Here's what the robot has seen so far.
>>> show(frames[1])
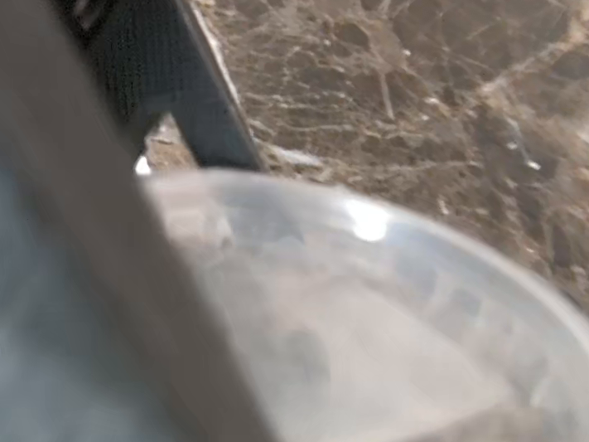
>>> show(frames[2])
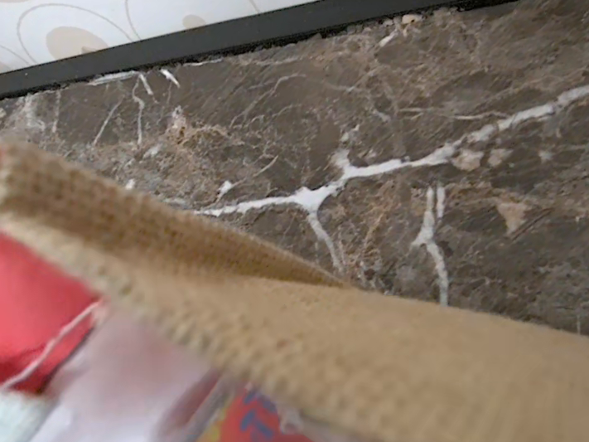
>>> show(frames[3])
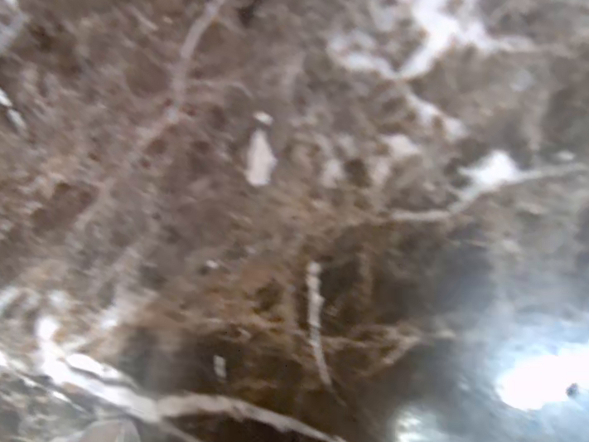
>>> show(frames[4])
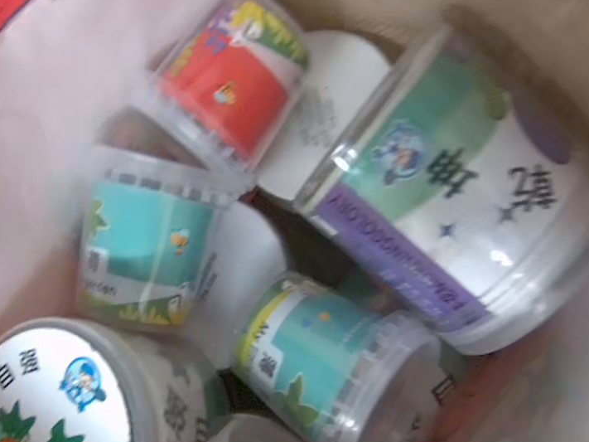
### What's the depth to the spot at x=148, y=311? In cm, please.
Approx. 23.0 cm

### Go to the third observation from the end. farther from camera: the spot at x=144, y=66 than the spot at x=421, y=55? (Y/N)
Y

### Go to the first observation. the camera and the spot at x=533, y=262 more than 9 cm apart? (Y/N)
Y

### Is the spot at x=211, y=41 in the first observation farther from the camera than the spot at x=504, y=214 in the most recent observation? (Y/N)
Y

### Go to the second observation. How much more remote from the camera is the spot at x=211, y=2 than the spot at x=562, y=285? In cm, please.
Approx. 12.4 cm

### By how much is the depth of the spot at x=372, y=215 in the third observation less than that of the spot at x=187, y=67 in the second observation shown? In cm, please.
26.0 cm

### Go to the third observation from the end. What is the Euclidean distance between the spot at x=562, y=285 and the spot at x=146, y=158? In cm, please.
Approx. 25.8 cm

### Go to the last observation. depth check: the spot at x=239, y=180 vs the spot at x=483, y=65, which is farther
The spot at x=239, y=180

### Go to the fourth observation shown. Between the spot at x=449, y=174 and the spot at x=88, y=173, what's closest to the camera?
The spot at x=449, y=174

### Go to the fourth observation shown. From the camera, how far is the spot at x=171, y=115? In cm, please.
Approx. 22.8 cm

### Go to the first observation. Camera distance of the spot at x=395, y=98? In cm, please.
Approx. 21.4 cm

